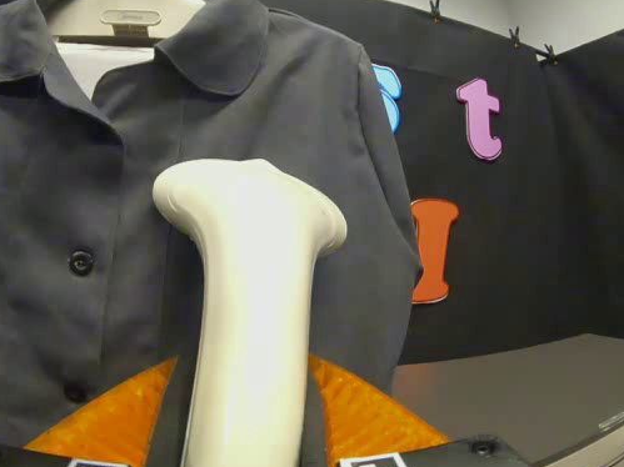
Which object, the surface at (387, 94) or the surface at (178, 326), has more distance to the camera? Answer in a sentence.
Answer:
Of the pair the surface at (387, 94) and the surface at (178, 326), the one farther out is the surface at (387, 94).
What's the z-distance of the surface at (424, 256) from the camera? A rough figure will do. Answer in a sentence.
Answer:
In this image, the depth of the surface at (424, 256) is roughly 114 cm.
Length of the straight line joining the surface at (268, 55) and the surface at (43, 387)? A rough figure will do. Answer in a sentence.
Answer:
Measured in 3D, the distance from the surface at (268, 55) to the surface at (43, 387) is 31 cm.
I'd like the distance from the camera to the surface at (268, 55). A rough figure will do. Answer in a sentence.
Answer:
The z-distance from the camera to the surface at (268, 55) is 28 cm.
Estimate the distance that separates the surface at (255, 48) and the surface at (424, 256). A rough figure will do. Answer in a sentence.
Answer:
The distance separating the surface at (255, 48) and the surface at (424, 256) is roughly 97 cm.
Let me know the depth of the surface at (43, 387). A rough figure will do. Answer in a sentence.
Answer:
The scene depth at the surface at (43, 387) is 20 cm.
